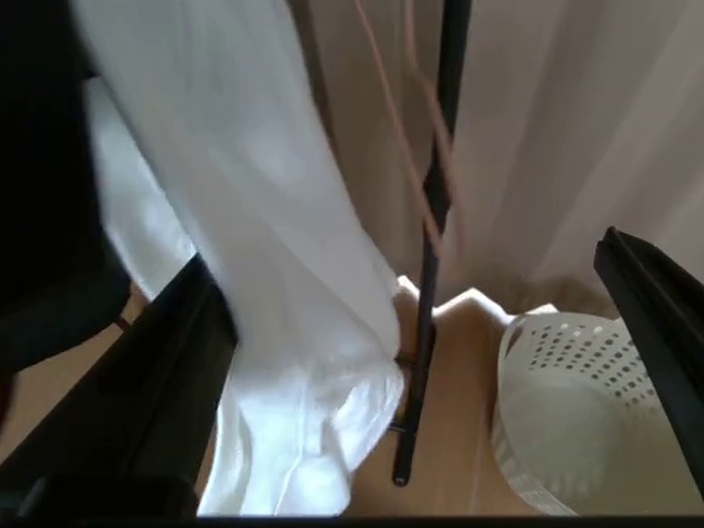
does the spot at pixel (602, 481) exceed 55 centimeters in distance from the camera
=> Yes.
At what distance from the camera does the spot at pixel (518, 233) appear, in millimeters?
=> Approximately 1018 millimeters.
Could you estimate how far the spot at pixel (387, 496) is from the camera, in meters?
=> Approximately 1.102 meters.
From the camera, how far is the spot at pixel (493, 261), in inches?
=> Approximately 45.8 inches.
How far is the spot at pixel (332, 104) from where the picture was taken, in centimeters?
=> Approximately 77.2 centimeters.
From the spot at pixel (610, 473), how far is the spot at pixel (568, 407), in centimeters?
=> Approximately 17.3 centimeters.
